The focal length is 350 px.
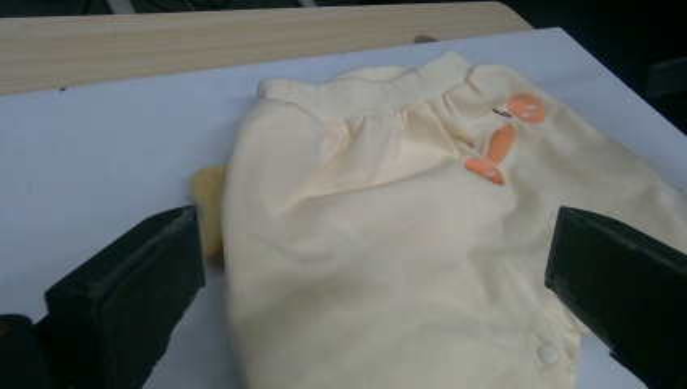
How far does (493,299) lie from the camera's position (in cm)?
20.2

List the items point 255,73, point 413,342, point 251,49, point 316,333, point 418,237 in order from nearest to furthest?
point 316,333
point 413,342
point 418,237
point 255,73
point 251,49

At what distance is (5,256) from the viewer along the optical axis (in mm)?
150

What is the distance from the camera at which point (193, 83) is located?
0.763ft

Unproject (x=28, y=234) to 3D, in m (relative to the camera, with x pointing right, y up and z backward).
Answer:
(-0.141, -0.018, -0.156)

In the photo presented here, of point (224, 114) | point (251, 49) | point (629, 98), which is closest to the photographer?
point (224, 114)

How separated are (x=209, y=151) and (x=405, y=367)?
0.523 feet

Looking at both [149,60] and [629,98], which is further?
[629,98]

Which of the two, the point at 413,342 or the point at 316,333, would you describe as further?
the point at 413,342

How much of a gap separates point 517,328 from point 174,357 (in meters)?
0.174

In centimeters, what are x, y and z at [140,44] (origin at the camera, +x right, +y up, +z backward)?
(-15.3, 11.3, -26.3)

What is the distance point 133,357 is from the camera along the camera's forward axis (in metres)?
0.060

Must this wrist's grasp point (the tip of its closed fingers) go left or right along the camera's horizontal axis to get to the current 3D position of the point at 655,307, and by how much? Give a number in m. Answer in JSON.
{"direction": "right", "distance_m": 0.047}

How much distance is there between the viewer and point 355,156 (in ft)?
0.713

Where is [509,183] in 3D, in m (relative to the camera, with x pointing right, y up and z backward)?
(0.124, 0.008, -0.263)

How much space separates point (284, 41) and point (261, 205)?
8.34 inches

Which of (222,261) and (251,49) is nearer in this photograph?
(222,261)

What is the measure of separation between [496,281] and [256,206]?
145 millimetres

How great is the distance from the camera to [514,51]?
1.353ft

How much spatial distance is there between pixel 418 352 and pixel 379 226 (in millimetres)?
67

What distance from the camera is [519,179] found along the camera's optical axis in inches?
10.52

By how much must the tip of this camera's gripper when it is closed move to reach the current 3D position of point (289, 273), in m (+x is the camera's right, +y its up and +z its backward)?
(-0.034, -0.027, -0.042)

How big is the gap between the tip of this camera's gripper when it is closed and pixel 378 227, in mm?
83

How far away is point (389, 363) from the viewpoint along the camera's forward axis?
0.545 feet

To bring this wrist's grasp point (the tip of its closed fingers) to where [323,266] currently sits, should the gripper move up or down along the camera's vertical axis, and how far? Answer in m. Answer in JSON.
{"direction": "down", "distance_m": 0.027}

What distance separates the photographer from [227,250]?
149 millimetres

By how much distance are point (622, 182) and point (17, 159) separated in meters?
0.368
